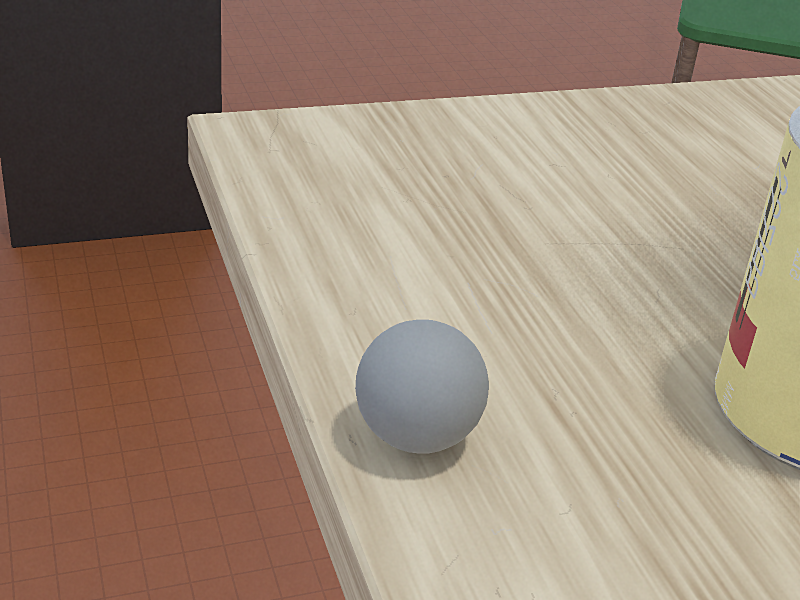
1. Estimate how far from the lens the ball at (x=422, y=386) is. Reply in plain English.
Along the camera's viewing axis, the ball at (x=422, y=386) is 35.7 cm out.
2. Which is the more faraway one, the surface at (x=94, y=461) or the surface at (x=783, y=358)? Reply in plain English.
Comparing the surface at (x=783, y=358) and the surface at (x=94, y=461), the more distant object is the surface at (x=94, y=461).
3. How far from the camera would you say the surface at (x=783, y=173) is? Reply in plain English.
Seen from the camera, the surface at (x=783, y=173) lies at a depth of 36.2 cm.
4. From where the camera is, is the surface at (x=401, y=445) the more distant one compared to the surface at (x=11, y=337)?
no
